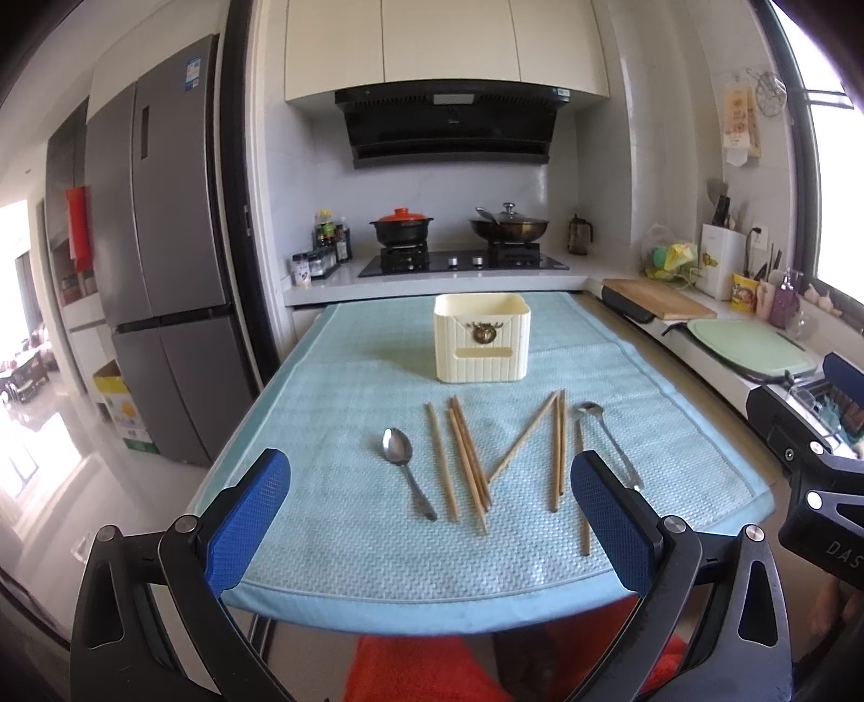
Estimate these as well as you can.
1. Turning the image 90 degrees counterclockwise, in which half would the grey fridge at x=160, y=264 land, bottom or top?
bottom
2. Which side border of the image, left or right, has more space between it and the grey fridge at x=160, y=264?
right
